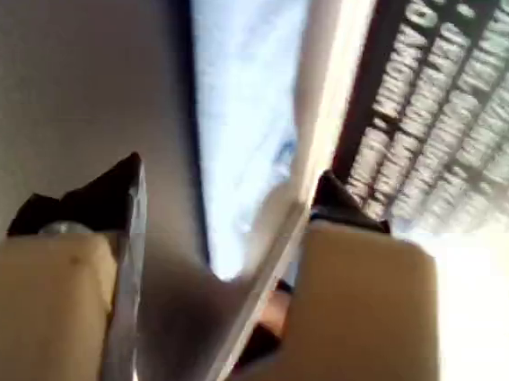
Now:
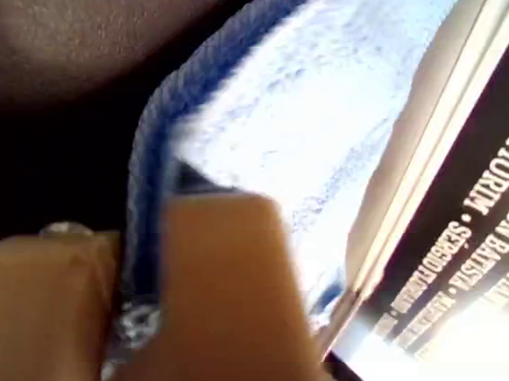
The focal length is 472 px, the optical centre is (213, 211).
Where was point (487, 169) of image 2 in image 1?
[388, 74]
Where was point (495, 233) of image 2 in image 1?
[402, 131]
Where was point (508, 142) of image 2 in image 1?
[399, 47]
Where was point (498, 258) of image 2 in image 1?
[409, 153]
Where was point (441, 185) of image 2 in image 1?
[356, 97]
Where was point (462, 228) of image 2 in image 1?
[378, 133]
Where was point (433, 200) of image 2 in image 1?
[352, 113]
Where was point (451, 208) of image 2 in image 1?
[367, 117]
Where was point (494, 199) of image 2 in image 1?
[397, 100]
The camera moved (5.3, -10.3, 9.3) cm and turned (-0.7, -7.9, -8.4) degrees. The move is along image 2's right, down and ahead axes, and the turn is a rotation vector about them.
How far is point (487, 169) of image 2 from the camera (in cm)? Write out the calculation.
In image 1: (388, 74)
Lens distortion: small
Without the rotation = (388, 74) rotated by (0.7, 7.9, 8.4) degrees = (488, 92)
Shift in y = 92 - 169 = -77 px
Pixels from centre = 92 - 211 = -119 px
Depth = (focal length * move down - pixels from centre * move ahead) / shift = (472 * (-10.3) - (-119) * 9.3) / (-77) = (-4861.6 - (-1106.7)) / (-77) = -3754.9 / (-77) = 48.8 cm
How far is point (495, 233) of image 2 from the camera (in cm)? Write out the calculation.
In image 1: (402, 131)
Lens distortion: small
Without the rotation = (402, 131) rotated by (0.7, 7.9, 8.4) degrees = (494, 155)
Shift in y = 155 - 233 = -78 px
Pixels from centre = 155 - 211 = -56 px
Depth = (focal length * move down - pixels from centre * move ahead) / shift = (472 * (-10.3) - (-56) * 9.3) / (-78) = (-4861.6 - (-520.8)) / (-78) = -4340.8 / (-78) = 55.7 cm
